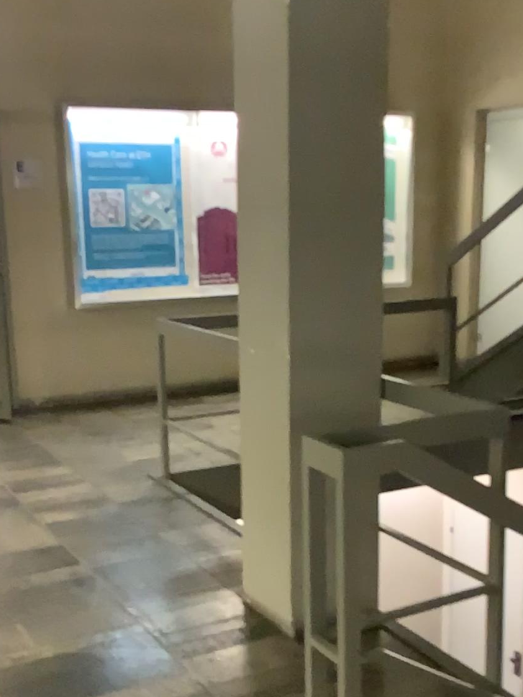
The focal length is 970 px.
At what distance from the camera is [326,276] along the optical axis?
10.8 feet

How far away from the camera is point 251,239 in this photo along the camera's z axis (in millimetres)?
3292

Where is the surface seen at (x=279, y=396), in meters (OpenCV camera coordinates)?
(0.06, 0.17, 3.34)

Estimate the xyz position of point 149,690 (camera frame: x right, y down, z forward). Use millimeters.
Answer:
(-353, 1078, 3013)

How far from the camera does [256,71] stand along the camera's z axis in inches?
124

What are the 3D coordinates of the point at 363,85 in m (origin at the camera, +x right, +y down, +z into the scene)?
(0.33, -0.85, 3.23)

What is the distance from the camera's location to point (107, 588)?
3843 millimetres

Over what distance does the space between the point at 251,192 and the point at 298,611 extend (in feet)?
4.66

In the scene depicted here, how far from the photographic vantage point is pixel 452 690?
9.12 feet

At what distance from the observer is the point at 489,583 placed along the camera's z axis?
3048 mm

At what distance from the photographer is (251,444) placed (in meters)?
3.49

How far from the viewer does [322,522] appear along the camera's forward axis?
2.76 meters

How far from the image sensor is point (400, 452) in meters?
2.63
